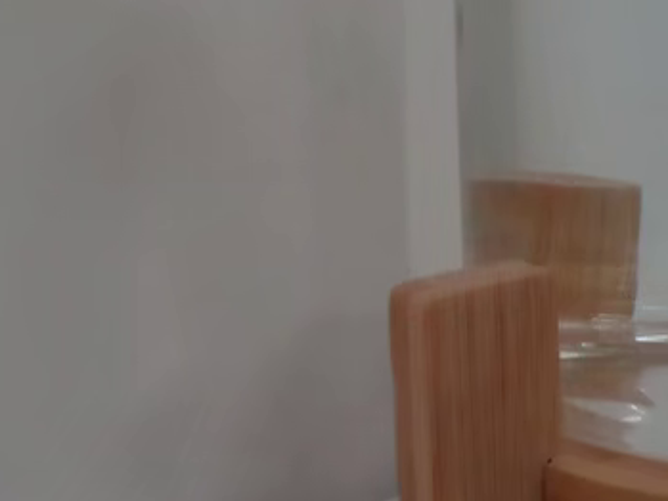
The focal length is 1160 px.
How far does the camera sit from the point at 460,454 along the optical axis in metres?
0.229

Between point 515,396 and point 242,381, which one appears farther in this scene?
point 242,381

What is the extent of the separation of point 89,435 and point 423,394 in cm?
18.7

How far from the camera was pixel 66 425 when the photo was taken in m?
0.375

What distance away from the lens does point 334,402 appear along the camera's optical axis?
1.482 ft

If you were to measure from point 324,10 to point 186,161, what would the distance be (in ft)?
0.251

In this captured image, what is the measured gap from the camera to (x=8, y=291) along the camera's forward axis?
35.4 cm

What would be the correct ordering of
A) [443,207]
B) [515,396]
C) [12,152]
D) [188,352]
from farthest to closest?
[443,207] → [188,352] → [12,152] → [515,396]

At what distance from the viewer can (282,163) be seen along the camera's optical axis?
41.3cm

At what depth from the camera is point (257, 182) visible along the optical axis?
40.8 centimetres

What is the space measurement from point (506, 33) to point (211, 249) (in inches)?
6.92

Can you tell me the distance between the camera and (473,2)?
257 millimetres

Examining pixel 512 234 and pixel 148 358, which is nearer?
pixel 512 234

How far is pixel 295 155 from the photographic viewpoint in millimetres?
417

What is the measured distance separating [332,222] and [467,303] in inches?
8.35

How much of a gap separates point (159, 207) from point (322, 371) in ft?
0.330

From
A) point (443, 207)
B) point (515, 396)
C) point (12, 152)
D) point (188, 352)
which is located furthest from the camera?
point (443, 207)

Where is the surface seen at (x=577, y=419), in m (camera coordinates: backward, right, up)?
(-0.254, 0.053, -0.037)

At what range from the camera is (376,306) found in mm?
458

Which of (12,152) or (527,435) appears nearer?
(527,435)

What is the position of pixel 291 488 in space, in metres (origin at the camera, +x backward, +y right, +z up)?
(-0.444, -0.016, -0.090)

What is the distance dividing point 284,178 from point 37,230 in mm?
95

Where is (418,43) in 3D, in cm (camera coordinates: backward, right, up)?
(-44.7, 3.2, 8.0)
